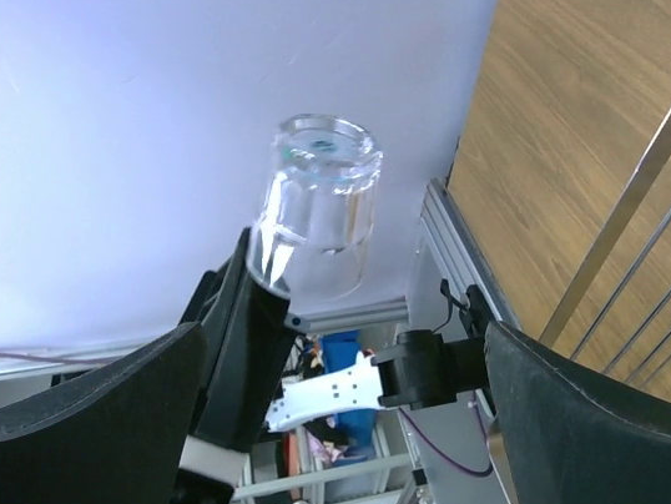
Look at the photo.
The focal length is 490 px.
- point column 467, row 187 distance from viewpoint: 63.7 centimetres.
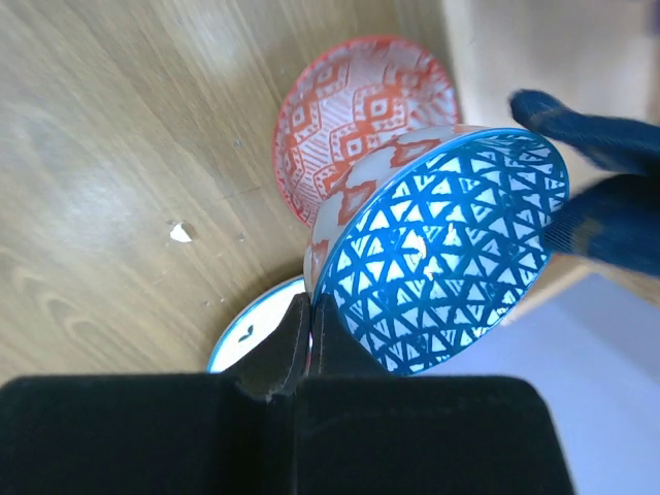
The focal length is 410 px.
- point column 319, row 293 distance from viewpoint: 13.1 centimetres.
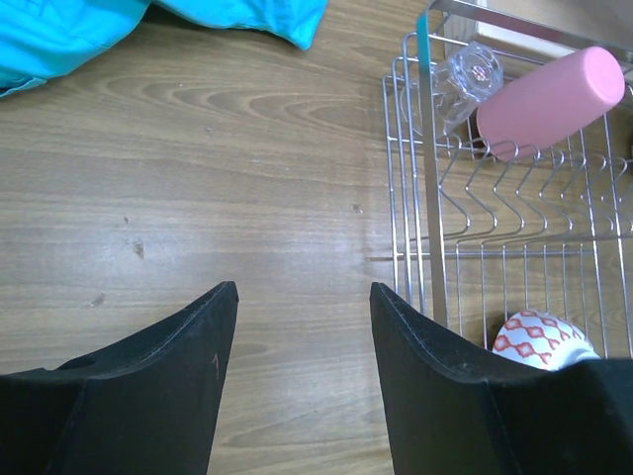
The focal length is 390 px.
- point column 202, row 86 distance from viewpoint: 33.0 centimetres.
